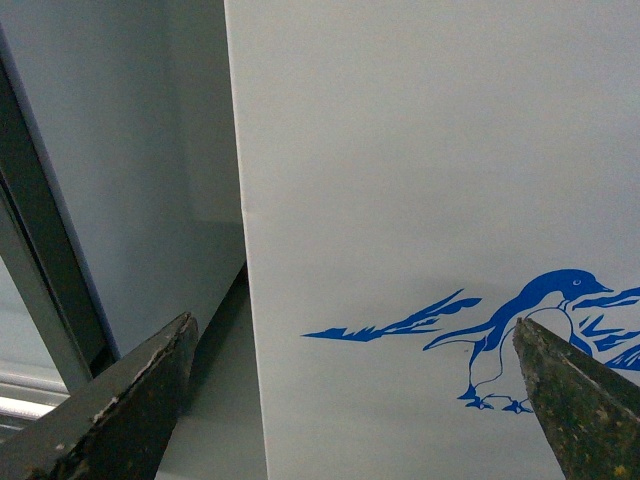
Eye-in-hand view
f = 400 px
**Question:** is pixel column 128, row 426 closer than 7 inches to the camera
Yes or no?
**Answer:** Yes.

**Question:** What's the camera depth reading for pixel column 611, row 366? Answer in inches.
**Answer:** 10 inches.

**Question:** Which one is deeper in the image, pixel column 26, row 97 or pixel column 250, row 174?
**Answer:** Pixel column 26, row 97.

